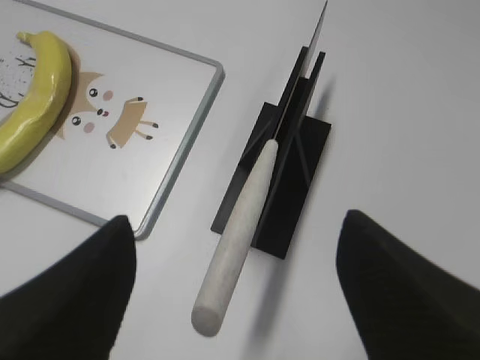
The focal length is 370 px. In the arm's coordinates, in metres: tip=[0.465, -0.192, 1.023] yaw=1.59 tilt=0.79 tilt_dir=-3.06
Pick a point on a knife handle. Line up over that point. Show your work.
Knife handle: at (240, 225)
Where the gripper would land: (252, 282)
Error right in the picture ≈ -0.003 m
Error up in the picture ≈ 0.027 m
Picture right, in the arm's axes = (cos(yaw), sin(yaw)) = (cos(1.59), sin(1.59)) = (-0.019, 1.000)
Picture up, in the arm's axes = (-sin(yaw), cos(yaw)) = (-1.000, -0.019)
Move = error right × picture right + error up × picture up = -0.003 × (-0.019, 1.000) + 0.027 × (-1.000, -0.019) = (-0.027, -0.004) m
Target = tip + move = (0.465, -0.192) + (-0.027, -0.004) = (0.438, -0.196) m
Length of the move = √((-0.027)² + (-0.004)²) = 0.027 m
Lined up already (within 0.02 m)? 0.027 ≥ 0.02, so no
